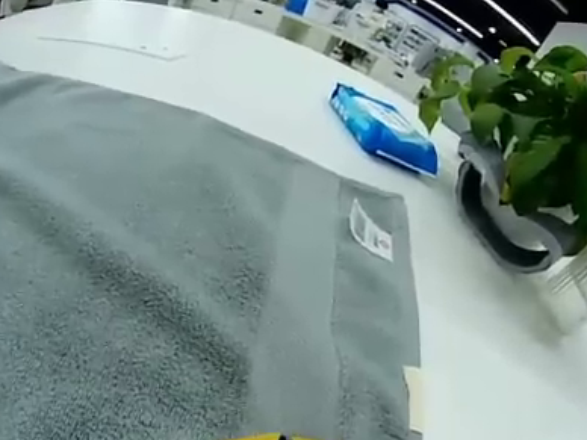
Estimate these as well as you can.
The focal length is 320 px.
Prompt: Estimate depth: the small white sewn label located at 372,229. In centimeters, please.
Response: I'd estimate 22.6 centimeters.

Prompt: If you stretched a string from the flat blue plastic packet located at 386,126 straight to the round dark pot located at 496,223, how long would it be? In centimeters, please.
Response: Somewhere around 17.6 centimeters.

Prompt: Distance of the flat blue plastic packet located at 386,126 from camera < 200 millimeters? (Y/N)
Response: N.

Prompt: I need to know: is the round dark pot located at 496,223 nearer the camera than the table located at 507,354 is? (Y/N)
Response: N.

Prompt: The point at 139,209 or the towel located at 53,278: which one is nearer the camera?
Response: Pretty sure it's the towel located at 53,278.

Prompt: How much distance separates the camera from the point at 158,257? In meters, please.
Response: I'd say 0.133 meters.

